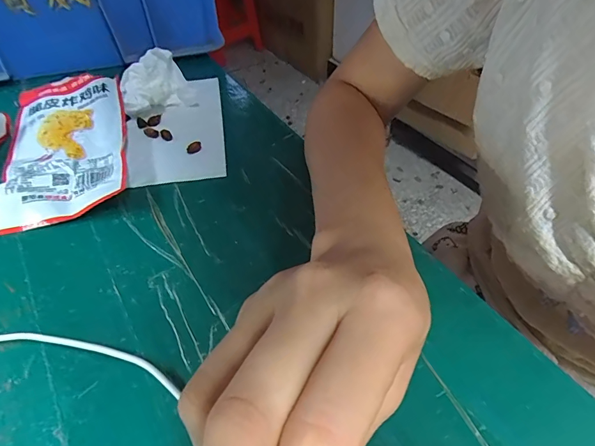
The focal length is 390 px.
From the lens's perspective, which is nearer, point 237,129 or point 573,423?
point 573,423

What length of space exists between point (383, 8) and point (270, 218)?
16.1cm

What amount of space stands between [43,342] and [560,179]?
297mm

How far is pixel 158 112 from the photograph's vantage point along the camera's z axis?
1.275 feet

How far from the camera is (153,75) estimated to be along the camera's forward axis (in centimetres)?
37.3

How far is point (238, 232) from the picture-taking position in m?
0.28

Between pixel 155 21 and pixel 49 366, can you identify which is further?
pixel 155 21

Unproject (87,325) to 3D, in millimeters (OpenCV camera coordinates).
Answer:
(-122, 60, 229)

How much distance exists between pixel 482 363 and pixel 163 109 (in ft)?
1.15

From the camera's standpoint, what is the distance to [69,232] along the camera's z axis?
281mm

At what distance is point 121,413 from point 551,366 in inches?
9.00

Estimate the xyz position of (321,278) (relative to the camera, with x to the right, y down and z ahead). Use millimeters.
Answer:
(7, 16, 114)

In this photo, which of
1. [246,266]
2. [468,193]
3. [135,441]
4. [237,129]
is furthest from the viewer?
[468,193]

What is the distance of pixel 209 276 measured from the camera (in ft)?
0.84

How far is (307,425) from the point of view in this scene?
3.24 inches

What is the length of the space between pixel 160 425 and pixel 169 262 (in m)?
0.10

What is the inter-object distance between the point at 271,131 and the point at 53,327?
23.2cm

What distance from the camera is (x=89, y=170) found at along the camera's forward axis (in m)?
0.31

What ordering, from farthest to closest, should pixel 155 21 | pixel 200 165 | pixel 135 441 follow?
pixel 155 21, pixel 200 165, pixel 135 441

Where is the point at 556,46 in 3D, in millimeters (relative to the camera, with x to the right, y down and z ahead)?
(125, -86, 189)

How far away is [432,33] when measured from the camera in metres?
0.24

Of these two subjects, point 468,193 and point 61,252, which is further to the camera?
point 468,193

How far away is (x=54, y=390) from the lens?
8.07 inches
